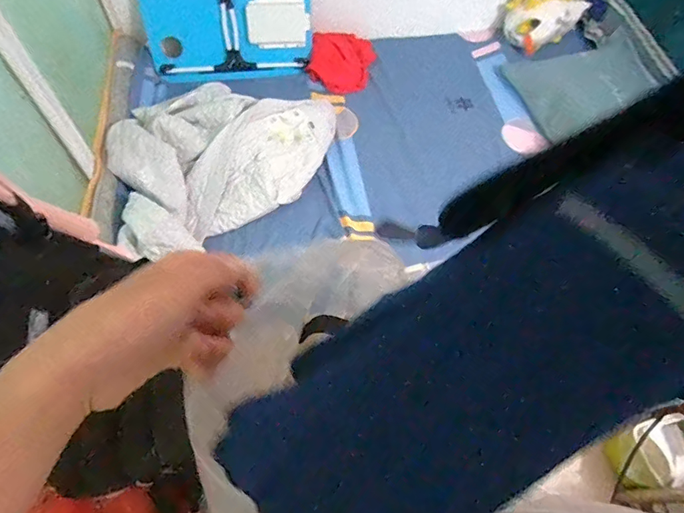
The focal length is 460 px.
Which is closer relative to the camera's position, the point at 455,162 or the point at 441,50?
the point at 455,162

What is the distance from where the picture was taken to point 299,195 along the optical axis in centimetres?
148.5

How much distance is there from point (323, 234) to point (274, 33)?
848 mm

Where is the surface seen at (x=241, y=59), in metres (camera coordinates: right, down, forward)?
(-0.390, -0.767, 1.759)

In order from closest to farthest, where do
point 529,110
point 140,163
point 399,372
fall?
point 399,372, point 140,163, point 529,110

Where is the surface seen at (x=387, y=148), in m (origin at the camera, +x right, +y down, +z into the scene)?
(0.166, -0.395, 1.673)

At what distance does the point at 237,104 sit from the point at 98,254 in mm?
921

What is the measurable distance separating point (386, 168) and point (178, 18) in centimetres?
92.7

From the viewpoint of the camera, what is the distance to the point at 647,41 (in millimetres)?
1778

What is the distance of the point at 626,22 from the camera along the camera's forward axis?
72.00 inches

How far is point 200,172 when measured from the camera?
1.411 meters

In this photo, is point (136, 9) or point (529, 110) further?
point (529, 110)

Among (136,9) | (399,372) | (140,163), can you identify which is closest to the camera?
(399,372)

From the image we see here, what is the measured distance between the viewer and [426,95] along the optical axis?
1.763 metres

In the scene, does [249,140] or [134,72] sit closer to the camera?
[249,140]

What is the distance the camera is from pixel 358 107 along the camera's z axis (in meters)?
1.719

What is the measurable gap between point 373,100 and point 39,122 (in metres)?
1.118

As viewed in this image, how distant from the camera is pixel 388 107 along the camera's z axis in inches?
68.68

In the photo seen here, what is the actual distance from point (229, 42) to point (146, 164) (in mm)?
665

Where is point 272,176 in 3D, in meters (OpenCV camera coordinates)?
(-0.219, -0.254, 1.435)

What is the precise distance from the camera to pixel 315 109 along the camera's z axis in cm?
159.4

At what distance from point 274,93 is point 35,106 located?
3.222ft

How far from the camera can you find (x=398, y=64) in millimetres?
1815
